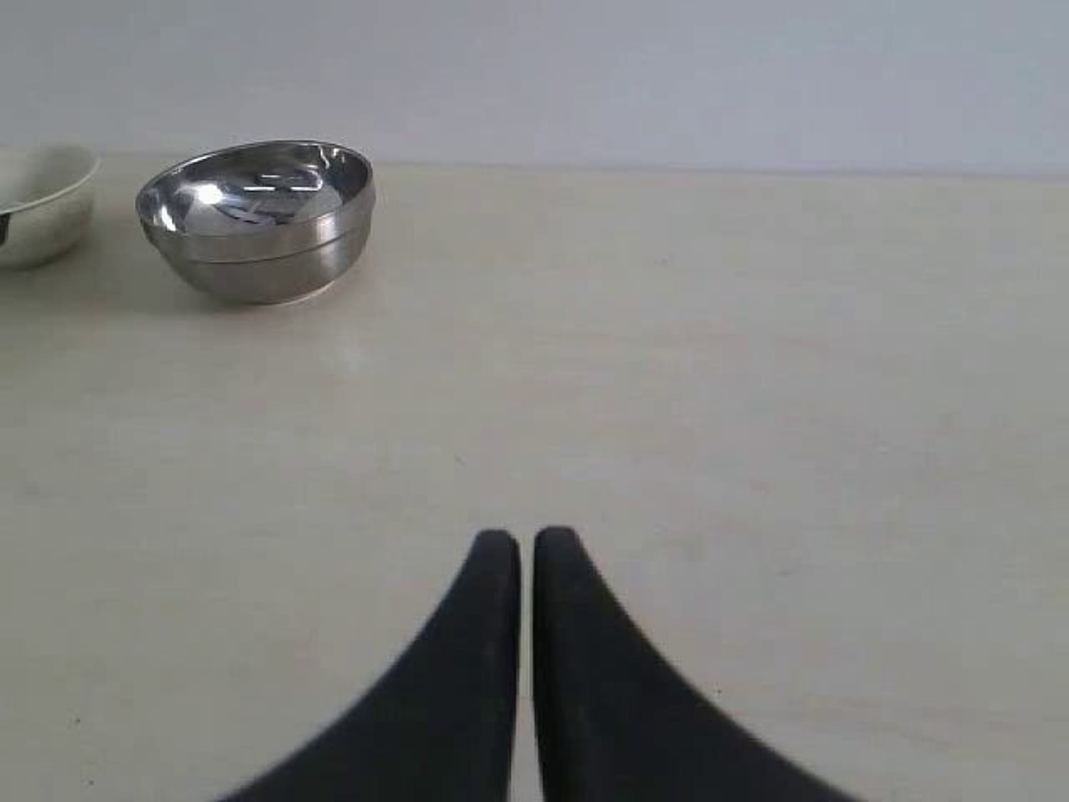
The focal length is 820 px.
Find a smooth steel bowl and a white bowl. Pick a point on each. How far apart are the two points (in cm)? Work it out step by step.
Smooth steel bowl: pixel (224, 218), depth ≈ 53.0 cm
White bowl: pixel (42, 218), depth ≈ 55.0 cm
Gap in the image plane ≈ 12.7 cm
Depth gap = 55.0 - 53.0 = 2.0 cm
Distance = √(gap in the image plane² + depth gap²) = √(12.7² + 2.0²) = 12.9 cm
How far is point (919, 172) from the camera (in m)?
0.638
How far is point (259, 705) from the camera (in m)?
0.290
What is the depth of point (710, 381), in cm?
43.3
